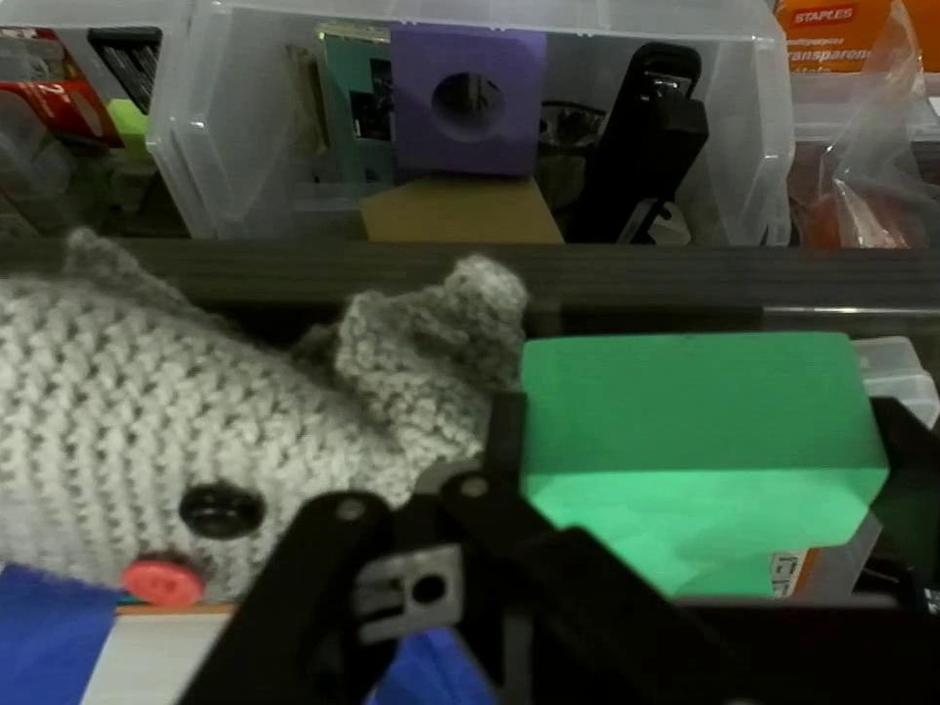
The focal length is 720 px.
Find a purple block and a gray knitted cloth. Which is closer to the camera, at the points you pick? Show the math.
Purple block: at (465, 123), depth ≈ 37.6 cm
Gray knitted cloth: at (113, 402), depth ≈ 14.8 cm
Compare the depths: 14.8 < 37.6
Closer: gray knitted cloth
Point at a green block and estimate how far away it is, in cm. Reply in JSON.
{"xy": [704, 453], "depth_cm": 13.9}
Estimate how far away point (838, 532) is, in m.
0.15
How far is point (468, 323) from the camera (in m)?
0.19
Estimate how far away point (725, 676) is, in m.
0.07
